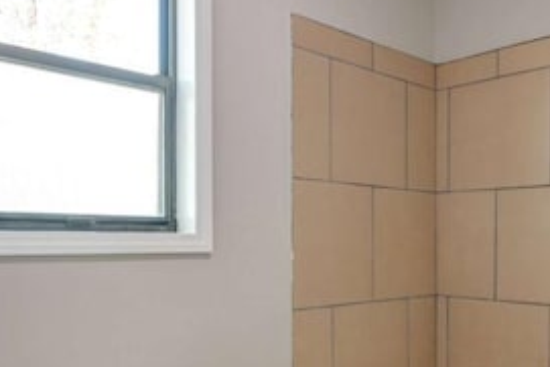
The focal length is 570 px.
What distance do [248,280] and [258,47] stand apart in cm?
80

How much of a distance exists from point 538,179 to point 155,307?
156cm

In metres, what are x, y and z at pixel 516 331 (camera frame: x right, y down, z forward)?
(1.01, 0.62, 2.23)

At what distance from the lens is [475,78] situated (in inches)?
97.6

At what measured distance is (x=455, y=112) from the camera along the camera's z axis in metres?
2.55

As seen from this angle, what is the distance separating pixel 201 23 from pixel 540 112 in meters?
1.36

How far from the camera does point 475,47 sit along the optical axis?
250cm

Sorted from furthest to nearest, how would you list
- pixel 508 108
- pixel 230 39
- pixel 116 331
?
1. pixel 508 108
2. pixel 230 39
3. pixel 116 331

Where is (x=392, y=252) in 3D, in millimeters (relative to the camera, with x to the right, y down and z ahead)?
(509, 299, 2375)

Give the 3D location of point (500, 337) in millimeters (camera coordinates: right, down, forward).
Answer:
(958, 655, 2278)

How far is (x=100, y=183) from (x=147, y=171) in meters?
0.16

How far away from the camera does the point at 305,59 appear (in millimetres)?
2140

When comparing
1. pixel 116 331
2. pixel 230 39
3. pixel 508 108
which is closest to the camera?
pixel 116 331

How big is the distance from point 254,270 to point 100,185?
0.56 metres

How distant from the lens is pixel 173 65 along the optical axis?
1.89m

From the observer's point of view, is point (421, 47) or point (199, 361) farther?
point (421, 47)

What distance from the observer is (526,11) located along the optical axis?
233 centimetres

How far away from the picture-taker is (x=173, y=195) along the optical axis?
1856 millimetres

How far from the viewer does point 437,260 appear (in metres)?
2.57

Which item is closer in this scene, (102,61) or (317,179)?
(102,61)

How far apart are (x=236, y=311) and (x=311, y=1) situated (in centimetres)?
118

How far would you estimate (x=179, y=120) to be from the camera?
187cm

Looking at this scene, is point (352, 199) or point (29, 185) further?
point (352, 199)
